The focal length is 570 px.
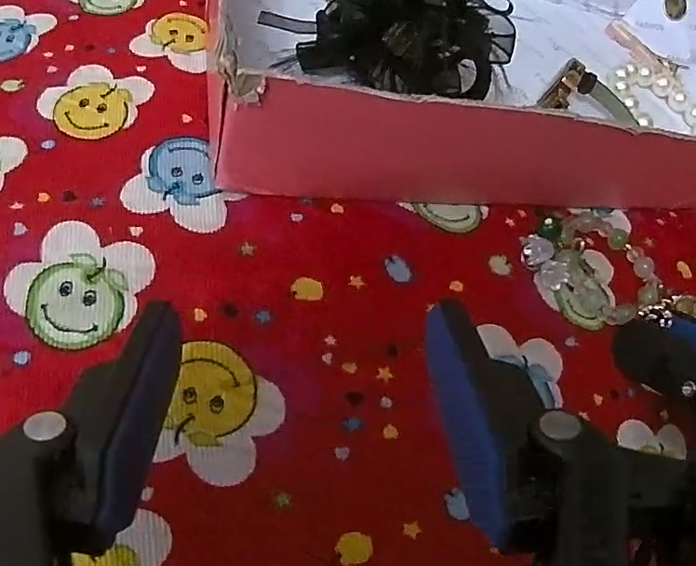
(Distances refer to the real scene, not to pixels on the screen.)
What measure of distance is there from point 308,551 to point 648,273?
16.2 centimetres

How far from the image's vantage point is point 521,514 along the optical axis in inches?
2.81

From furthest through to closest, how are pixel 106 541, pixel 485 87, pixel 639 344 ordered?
1. pixel 485 87
2. pixel 639 344
3. pixel 106 541

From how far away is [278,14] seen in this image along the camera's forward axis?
0.224 meters

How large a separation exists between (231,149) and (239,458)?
3.26 inches

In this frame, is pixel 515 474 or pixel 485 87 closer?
pixel 515 474

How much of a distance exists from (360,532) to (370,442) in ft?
0.079

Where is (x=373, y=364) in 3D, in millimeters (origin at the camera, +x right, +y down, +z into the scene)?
(7, 23, 157)

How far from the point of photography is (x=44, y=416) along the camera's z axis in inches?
3.04

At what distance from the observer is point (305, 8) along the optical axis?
233 millimetres

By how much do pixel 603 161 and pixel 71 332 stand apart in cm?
17.5

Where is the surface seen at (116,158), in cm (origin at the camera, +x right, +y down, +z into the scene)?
(-7.2, -3.7, 16.5)

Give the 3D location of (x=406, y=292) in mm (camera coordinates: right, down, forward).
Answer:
(17, 3, 171)

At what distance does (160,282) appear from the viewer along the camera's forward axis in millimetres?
150

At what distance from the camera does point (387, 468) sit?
0.143 meters

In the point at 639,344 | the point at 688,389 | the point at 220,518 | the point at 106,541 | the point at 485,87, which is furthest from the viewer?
the point at 485,87

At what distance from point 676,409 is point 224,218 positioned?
0.168 m

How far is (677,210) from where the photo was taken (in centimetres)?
23.3

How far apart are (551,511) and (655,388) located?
11.7 centimetres

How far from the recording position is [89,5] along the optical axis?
20.1 cm

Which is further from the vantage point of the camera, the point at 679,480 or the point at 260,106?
the point at 260,106

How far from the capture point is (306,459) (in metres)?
0.139

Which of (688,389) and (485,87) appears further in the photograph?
(485,87)
